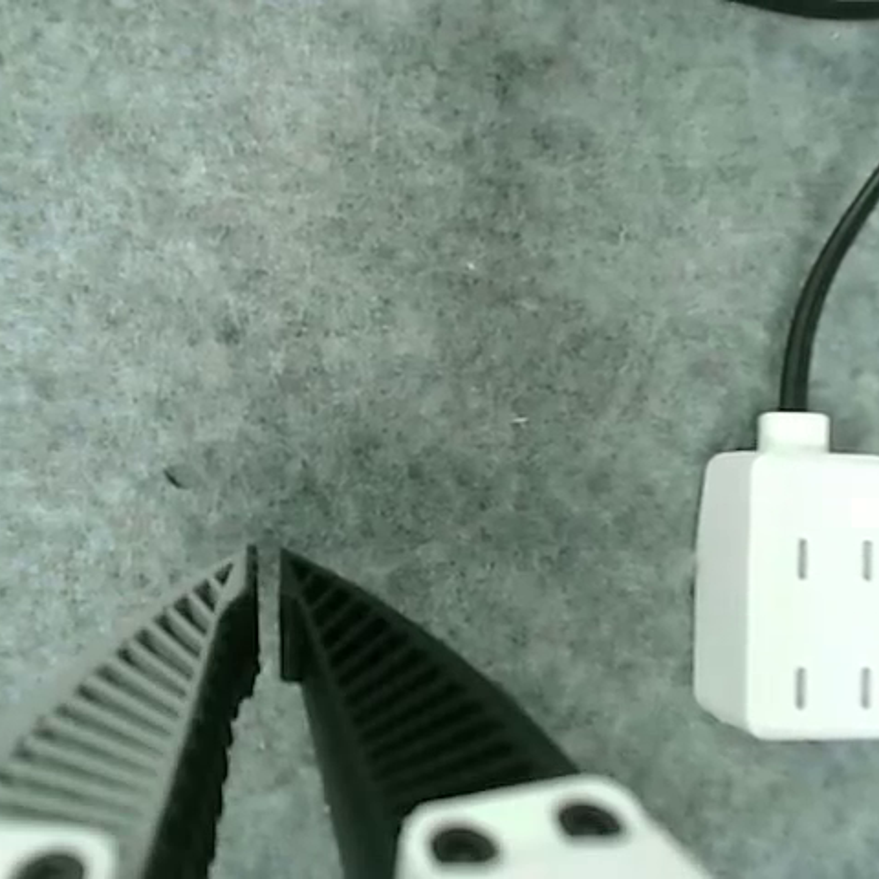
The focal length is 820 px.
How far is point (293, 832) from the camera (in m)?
0.147
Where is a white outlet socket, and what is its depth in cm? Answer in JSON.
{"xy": [797, 597], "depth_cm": 14.0}
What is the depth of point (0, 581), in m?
0.140
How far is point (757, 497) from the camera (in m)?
0.142
